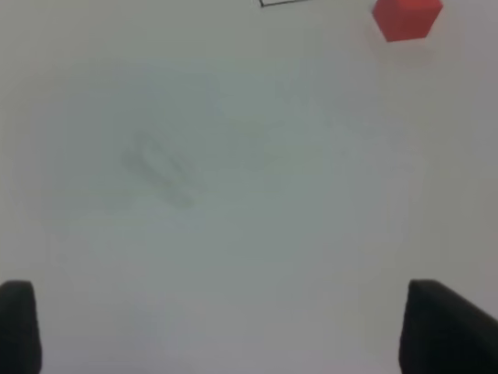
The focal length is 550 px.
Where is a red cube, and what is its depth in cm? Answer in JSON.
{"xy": [407, 7], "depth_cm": 43.7}
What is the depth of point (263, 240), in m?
0.360
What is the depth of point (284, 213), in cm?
37.1
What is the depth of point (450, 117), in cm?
42.6
